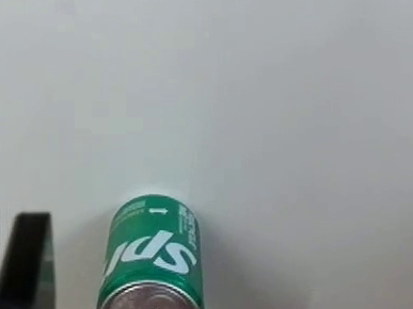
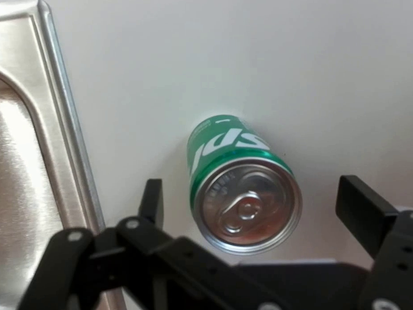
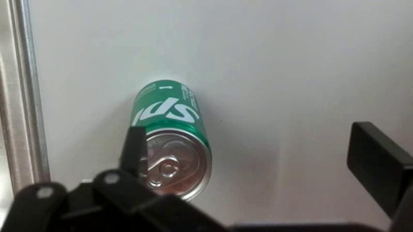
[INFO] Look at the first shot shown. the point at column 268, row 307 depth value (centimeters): 52
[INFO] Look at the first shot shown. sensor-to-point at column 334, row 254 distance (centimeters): 51
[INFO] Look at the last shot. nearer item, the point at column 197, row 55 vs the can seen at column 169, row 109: can seen at column 169, row 109
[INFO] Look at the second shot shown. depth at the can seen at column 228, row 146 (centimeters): 18
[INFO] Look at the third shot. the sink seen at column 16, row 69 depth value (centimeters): 30
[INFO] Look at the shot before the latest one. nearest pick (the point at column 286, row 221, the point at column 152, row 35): point at column 286, row 221
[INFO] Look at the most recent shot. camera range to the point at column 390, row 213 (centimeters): 14
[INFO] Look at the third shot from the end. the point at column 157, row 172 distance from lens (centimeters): 49
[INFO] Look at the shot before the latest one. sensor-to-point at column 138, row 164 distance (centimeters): 27
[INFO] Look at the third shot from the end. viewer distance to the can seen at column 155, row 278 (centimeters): 42
